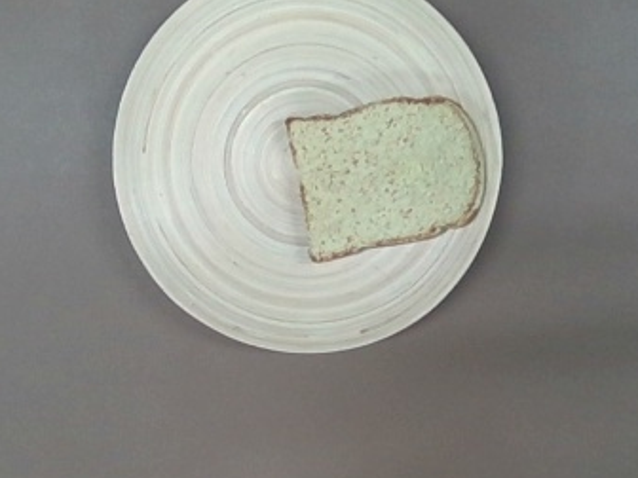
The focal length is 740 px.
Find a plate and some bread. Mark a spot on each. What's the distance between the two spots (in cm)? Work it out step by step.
Plate: pixel (247, 200), depth ≈ 60.9 cm
Bread: pixel (388, 179), depth ≈ 57.3 cm
Difference across the image ≈ 11.3 cm
Depth difference = 60.9 - 57.3 = 3.6 cm
Straight-line distance = sqrt(difference across the image^2 + depth difference^2) = sqrt(11.3^2 + 3.6^2) = 11.9 cm
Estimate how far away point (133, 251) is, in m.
0.64
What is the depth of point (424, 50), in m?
0.56
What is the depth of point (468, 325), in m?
0.63
